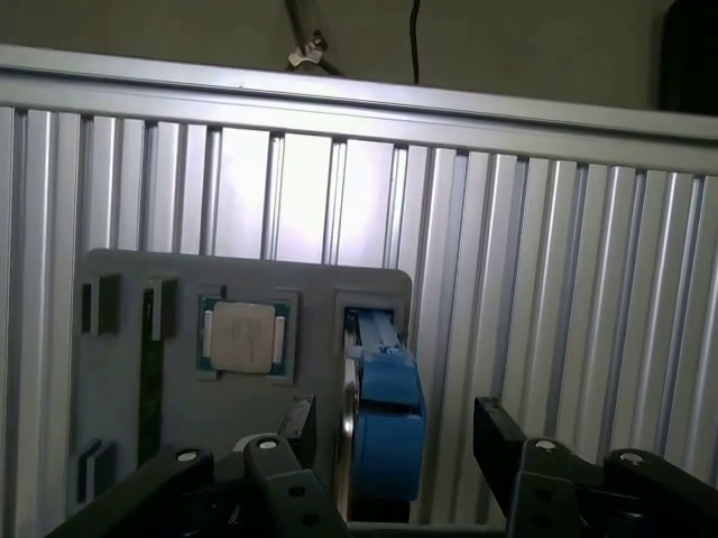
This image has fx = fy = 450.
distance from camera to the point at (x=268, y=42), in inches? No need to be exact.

Roughly 39 in from the viewpoint.

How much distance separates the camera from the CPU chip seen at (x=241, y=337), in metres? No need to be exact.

I'd estimate 0.26 m.

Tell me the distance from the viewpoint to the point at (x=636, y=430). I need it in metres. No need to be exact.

I'd estimate 0.30 m.

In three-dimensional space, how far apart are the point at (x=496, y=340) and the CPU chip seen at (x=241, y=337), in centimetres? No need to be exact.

The distance is about 16 cm.

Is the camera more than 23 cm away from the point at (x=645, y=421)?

yep

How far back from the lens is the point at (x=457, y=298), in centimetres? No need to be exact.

29 cm from the camera.

